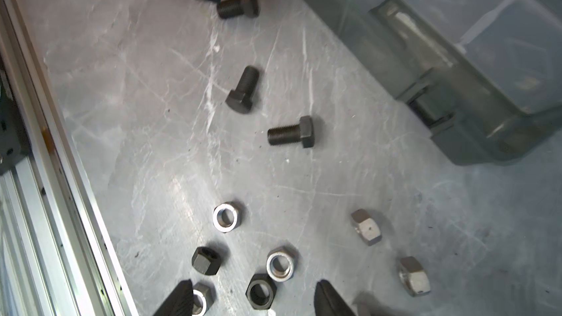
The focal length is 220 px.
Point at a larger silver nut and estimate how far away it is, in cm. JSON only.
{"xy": [202, 292], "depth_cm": 20.1}
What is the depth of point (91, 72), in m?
0.270
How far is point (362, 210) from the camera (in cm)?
17.8
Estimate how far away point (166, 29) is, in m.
0.255
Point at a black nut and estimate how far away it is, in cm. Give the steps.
Location: (206, 259)
Opposite edges: (193, 254), (219, 267)
Size in pixels = √((219 − 193)² + (267 − 254)²) = 29 px
Real size ≈ 2.5 cm
Depth = focal length × real size ÷ size in pixels = 220 × 2.5 ÷ 29 = 19.0 cm
